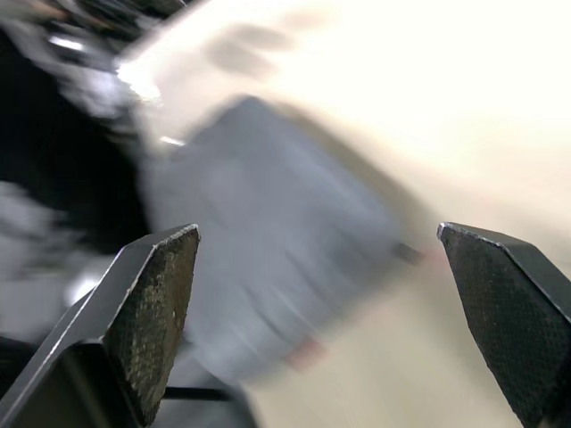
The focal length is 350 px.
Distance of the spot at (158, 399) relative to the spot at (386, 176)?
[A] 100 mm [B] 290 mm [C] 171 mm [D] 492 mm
C
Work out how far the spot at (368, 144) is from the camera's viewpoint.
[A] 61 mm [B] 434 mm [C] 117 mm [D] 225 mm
D
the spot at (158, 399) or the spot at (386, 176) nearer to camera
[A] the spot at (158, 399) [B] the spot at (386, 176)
A
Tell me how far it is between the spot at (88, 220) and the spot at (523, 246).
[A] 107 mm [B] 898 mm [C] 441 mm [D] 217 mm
B
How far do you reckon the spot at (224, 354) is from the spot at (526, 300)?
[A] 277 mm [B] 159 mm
B
